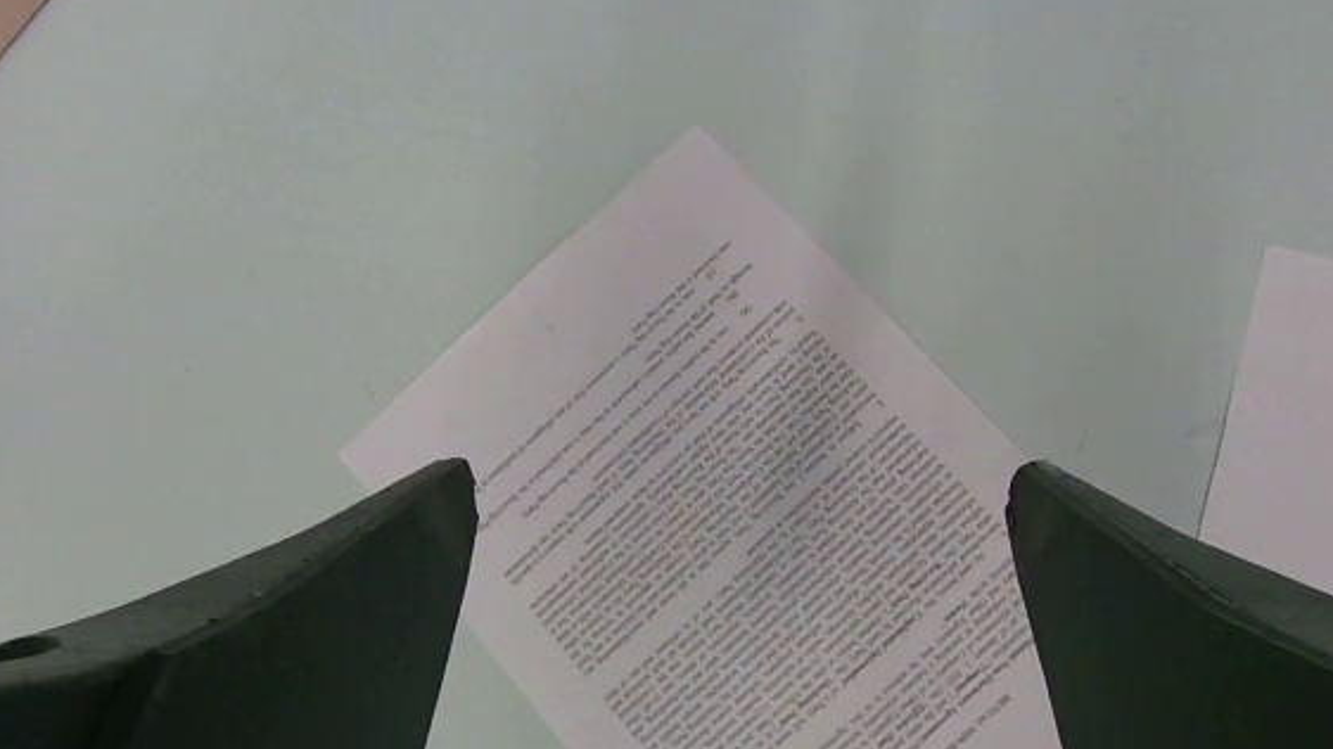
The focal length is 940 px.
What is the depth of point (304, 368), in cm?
40.7
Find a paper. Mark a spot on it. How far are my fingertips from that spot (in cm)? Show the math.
Where the fingertips would meet: pixel (739, 471), depth ≈ 14.9 cm
Paper: pixel (743, 584), depth ≈ 36.4 cm
Ahead = object depth - fingertip depth = 36.4 - 14.9 = 21.5 cm
Right of the fingertips ≈ 0.0 cm
Down from the fingertips ≈ 6.9 cm
Straight-line distance = sqrt(ahead^2 + right^2 + down^2) = sqrt(21.5^2 + 0.0^2 + 6.9^2) = 22.6 cm
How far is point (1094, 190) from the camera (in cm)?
37.6
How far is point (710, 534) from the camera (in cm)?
36.9
